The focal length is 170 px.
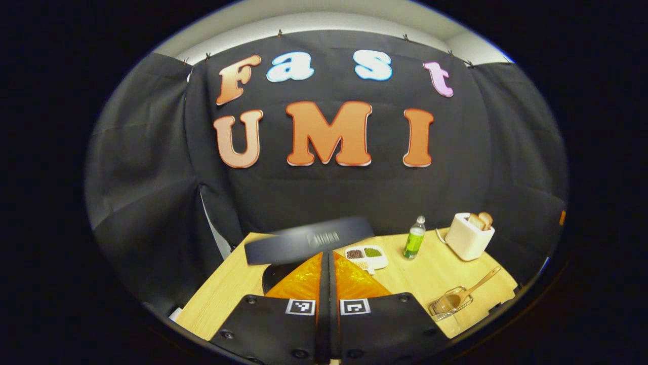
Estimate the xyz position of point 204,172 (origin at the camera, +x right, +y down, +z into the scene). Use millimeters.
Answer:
(-759, -95, 812)

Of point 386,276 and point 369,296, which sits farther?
point 386,276

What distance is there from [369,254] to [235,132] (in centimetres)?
91.8

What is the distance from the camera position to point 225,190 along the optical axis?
35.30 inches

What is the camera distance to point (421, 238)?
0.50m

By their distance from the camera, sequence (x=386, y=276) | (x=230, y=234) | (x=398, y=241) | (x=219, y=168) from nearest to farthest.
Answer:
(x=386, y=276) → (x=398, y=241) → (x=219, y=168) → (x=230, y=234)

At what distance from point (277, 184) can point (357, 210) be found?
16.60 inches

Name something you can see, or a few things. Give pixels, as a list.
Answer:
- chopstick holder (441, 307)
- wooden spoon (469, 294)

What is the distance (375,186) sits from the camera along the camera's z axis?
730 millimetres

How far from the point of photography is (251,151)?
0.74m

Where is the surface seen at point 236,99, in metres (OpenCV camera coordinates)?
(-0.470, -0.522, 0.647)

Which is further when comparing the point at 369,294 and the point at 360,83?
the point at 360,83

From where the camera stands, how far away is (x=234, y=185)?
0.83m

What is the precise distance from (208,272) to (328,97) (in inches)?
56.99

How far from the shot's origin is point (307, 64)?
1.898ft

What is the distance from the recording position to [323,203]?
2.555 ft

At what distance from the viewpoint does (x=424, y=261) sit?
19.60 inches

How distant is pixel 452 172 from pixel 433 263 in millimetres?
542
